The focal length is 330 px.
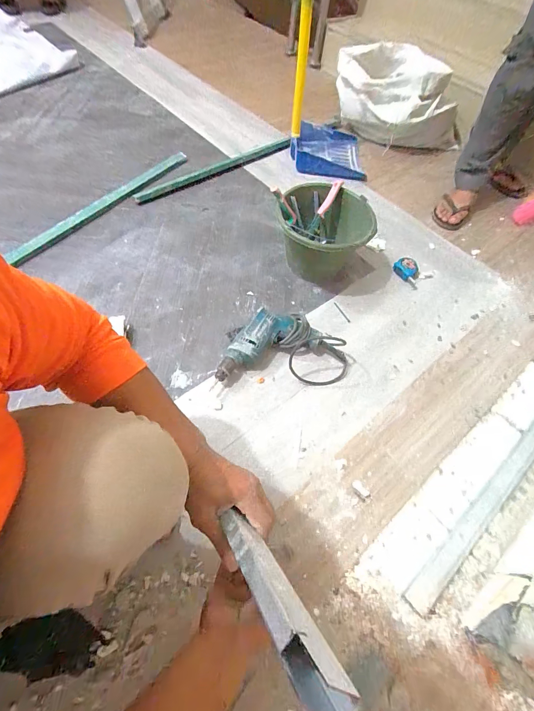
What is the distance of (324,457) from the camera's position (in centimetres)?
67.8

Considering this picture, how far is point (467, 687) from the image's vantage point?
1.650 feet

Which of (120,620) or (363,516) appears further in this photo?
(363,516)

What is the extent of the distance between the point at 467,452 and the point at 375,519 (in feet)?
0.828

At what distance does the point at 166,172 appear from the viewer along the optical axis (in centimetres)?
112.7

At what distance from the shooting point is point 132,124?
1334mm

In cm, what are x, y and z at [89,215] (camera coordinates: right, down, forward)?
(-52.8, -41.6, 98.6)

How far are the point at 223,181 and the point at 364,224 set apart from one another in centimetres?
56.8

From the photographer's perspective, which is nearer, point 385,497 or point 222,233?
point 385,497

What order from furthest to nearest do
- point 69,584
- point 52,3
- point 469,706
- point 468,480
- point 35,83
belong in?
point 52,3 → point 35,83 → point 468,480 → point 469,706 → point 69,584

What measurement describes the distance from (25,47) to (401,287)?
6.687 feet

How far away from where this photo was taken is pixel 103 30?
180.6cm

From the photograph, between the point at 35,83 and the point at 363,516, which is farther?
the point at 35,83

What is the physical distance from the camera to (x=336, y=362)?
2.589ft

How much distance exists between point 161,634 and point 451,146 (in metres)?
1.690

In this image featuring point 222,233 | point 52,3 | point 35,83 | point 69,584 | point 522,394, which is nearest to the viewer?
point 69,584

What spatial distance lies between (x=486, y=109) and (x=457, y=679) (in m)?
1.305

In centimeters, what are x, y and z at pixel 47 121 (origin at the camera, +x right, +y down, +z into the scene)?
(-82.3, -87.8, 124.7)

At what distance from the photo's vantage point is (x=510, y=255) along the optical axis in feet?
3.330

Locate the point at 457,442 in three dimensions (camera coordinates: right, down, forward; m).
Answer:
(0.404, 0.184, 0.704)

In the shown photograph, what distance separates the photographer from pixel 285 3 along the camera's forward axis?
1546mm

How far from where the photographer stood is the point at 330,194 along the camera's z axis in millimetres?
864

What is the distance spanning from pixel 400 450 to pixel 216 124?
1.407m
